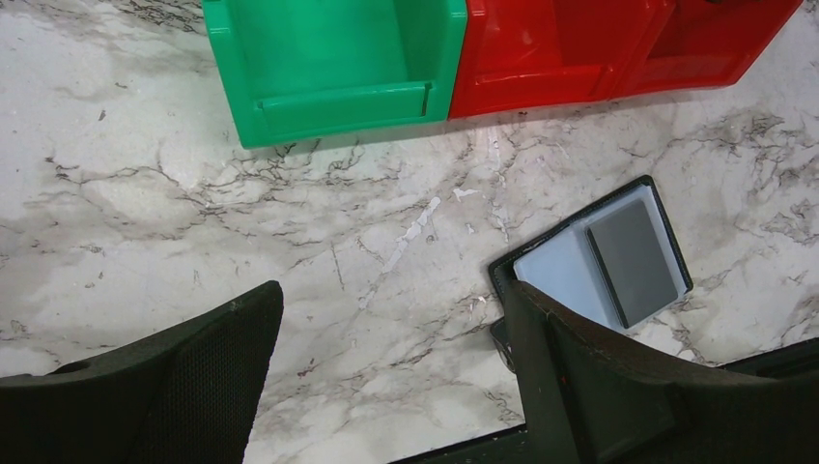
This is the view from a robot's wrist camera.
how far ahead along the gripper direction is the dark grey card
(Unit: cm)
11.7

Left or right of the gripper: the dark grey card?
right

